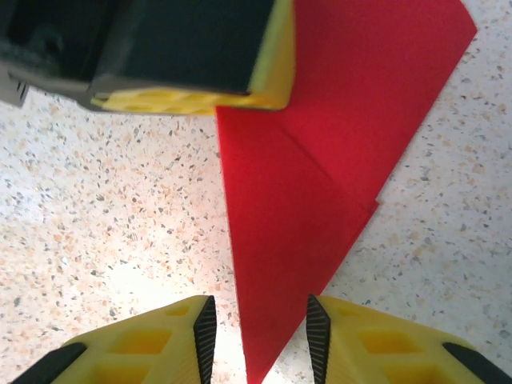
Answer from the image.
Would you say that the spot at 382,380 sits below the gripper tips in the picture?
Yes
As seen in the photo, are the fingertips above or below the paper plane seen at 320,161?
Below
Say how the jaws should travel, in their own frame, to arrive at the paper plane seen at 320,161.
Right 0.026m / up 0.024m / forward 0.064m
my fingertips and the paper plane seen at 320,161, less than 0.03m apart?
No
